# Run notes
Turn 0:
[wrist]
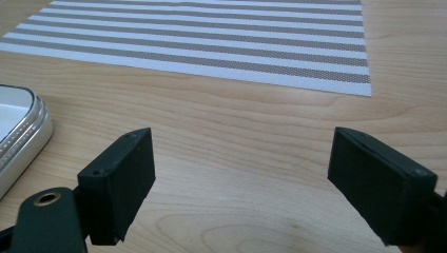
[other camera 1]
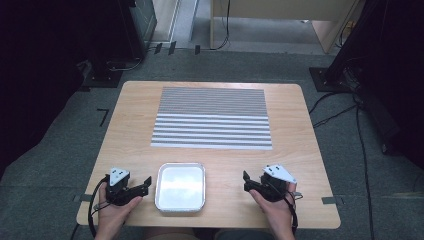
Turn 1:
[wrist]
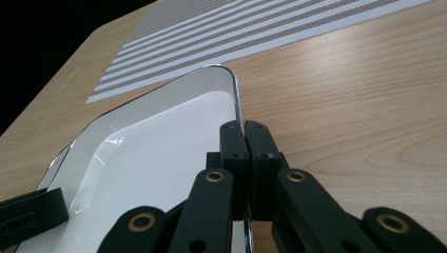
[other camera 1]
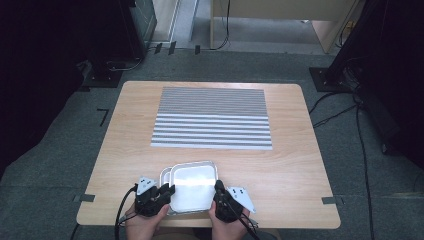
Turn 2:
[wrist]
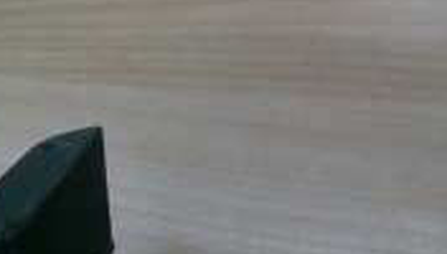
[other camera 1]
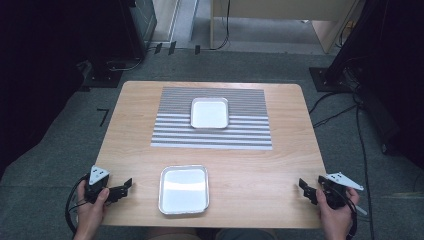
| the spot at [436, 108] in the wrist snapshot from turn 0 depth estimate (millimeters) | 172 |
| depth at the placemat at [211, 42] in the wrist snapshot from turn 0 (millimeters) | 252 |
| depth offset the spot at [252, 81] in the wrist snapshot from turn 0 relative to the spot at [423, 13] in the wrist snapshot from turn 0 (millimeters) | -36 |
